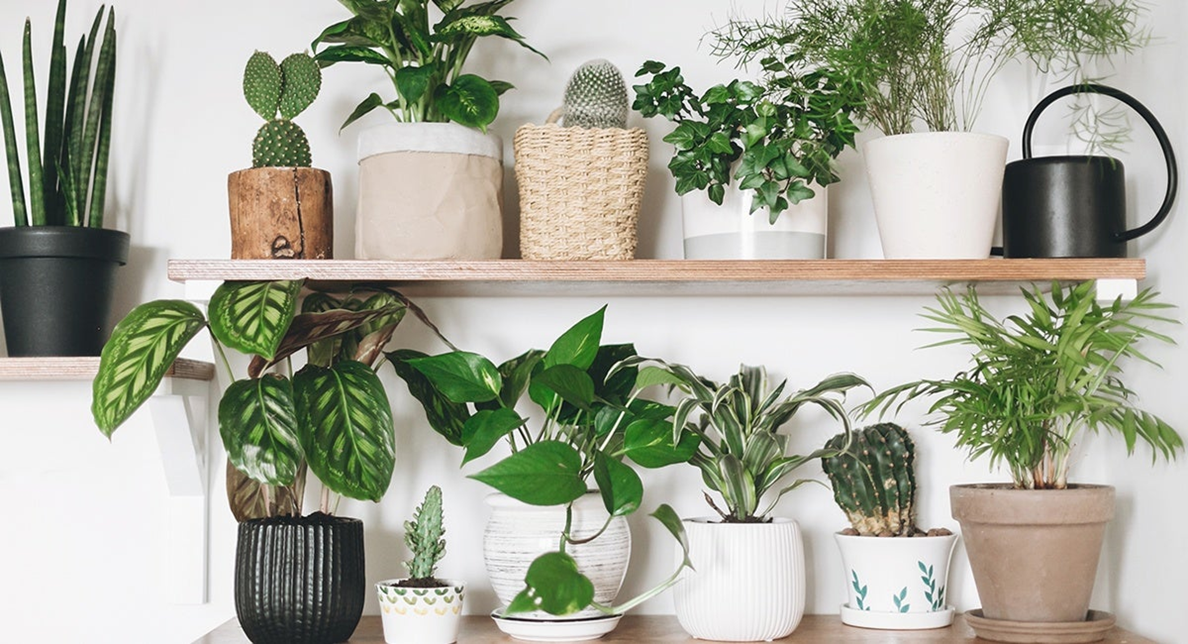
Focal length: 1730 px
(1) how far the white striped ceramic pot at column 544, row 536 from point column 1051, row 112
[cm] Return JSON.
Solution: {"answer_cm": 63.9}
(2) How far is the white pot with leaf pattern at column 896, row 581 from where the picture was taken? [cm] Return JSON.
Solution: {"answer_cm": 153.9}
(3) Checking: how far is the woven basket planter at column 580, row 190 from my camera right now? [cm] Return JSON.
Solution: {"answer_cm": 151.3}
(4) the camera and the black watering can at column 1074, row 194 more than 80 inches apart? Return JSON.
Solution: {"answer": false}
